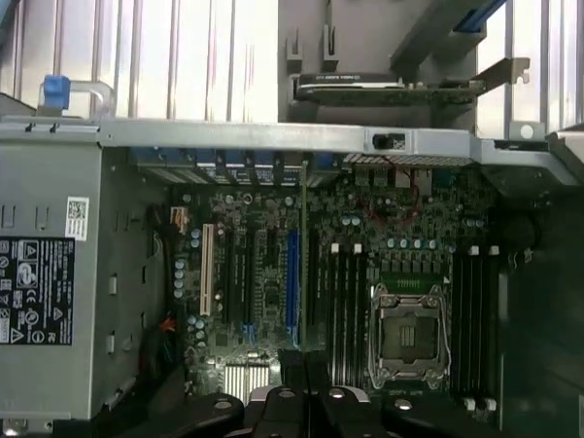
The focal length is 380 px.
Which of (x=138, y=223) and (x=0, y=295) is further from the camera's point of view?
(x=138, y=223)

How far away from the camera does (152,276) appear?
1.090ft

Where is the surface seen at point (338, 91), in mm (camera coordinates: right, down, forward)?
(39, -108, 323)

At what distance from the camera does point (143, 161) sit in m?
0.265

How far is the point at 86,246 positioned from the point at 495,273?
365 mm

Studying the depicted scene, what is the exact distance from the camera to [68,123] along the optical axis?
0.226 meters

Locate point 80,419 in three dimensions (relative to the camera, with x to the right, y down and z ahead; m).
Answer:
(-0.126, 0.119, 0.222)

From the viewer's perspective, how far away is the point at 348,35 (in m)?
0.396

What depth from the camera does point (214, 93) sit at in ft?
1.297

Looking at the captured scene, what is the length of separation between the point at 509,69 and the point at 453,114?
106 mm

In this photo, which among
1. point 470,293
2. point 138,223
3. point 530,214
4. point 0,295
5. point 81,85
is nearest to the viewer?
point 0,295

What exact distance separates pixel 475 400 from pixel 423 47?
33.9cm

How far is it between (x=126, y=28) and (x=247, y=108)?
5.99 inches

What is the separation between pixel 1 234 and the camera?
22.3 centimetres

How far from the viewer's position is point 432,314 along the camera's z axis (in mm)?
374

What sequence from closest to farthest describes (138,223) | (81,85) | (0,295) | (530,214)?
(0,295) → (81,85) → (138,223) → (530,214)

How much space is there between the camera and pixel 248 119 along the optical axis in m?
0.395

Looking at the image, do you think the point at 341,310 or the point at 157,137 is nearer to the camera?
the point at 157,137

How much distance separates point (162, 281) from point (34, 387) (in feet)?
0.487

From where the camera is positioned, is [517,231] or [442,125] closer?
[517,231]

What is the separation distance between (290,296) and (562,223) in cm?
23.5

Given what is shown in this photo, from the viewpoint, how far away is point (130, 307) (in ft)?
0.935

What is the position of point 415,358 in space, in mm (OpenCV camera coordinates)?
(121, 137, 376)
